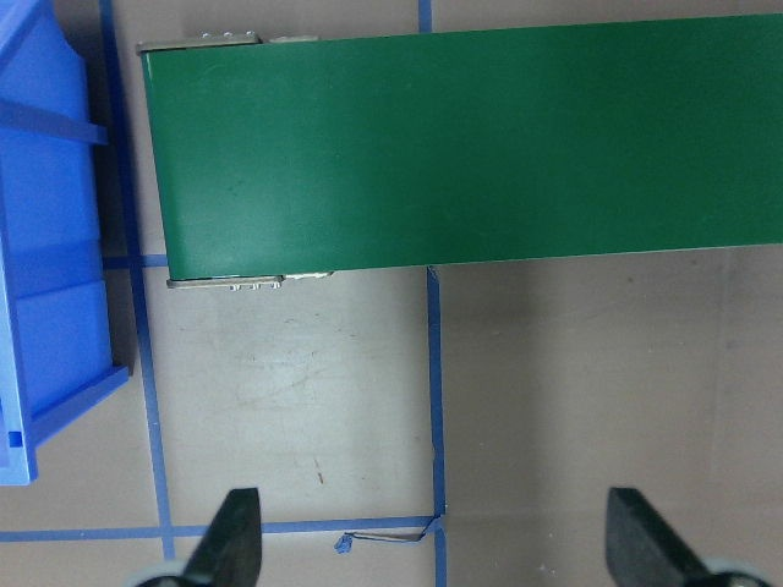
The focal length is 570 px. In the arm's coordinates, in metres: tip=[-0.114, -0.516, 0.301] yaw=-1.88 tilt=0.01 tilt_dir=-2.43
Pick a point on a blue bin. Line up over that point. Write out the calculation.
Blue bin: pixel (58, 372)
Going straight down, the gripper lands at: (408, 320)
Gap right in the image ≈ -0.243 m
Gap up in the image ≈ -0.016 m
Image right, in the arm's axes = (cos(yaw), sin(yaw)) = (cos(-1.88), sin(-1.88)) = (-0.304, -0.953)
Image up, in the arm's axes = (-sin(yaw), cos(yaw)) = (0.953, -0.304)
Move = gap right × image right + gap up × image up = -0.243 × (-0.304, -0.953) + (-0.016) × (0.953, -0.304) = (0.059, 0.236) m
Target = tip + move = (-0.114, -0.516) + (0.059, 0.236) = (-0.055, -0.280) m
Length of the move = √(0.059² + 0.236²) = 0.243 m
Lined up before the move (within 0.02 m)? 0.243 ≥ 0.02, so no
